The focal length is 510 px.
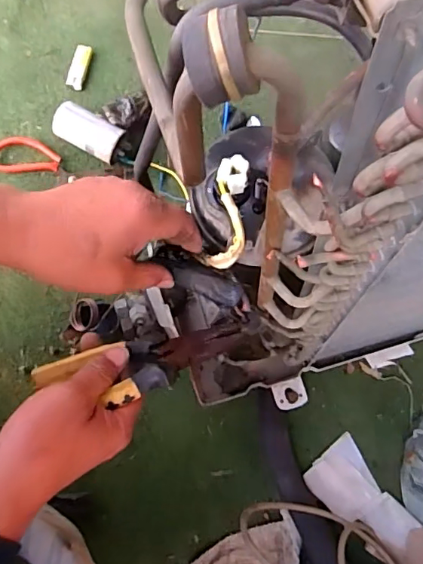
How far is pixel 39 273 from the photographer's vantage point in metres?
0.36

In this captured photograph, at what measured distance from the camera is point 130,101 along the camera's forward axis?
718mm

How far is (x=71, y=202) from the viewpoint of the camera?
1.198ft

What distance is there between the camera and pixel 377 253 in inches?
11.58

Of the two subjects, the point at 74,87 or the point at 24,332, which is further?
the point at 74,87

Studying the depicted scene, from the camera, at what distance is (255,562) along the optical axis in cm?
57.3

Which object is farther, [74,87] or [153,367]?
[74,87]

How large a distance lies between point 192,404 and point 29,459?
335mm

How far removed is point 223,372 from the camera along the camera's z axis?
2.053 ft

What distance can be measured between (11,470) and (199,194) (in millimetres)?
239

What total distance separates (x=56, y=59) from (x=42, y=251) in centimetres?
54.6

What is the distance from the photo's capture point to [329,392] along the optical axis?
0.65m

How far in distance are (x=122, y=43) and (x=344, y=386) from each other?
615 mm

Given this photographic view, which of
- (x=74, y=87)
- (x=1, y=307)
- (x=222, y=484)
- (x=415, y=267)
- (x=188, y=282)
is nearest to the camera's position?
(x=415, y=267)

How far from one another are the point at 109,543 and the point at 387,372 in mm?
401

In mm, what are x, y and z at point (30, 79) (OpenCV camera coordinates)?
(-270, -302, 770)

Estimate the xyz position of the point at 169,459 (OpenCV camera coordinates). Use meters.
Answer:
(-0.052, 0.218, 0.615)

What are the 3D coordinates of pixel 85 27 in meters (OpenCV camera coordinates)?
(-0.198, -0.401, 0.814)

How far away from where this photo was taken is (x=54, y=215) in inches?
14.04

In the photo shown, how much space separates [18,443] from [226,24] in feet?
0.92

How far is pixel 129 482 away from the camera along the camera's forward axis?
0.60 m

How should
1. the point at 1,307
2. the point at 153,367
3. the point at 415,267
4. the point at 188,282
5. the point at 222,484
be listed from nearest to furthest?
the point at 415,267 → the point at 153,367 → the point at 188,282 → the point at 222,484 → the point at 1,307
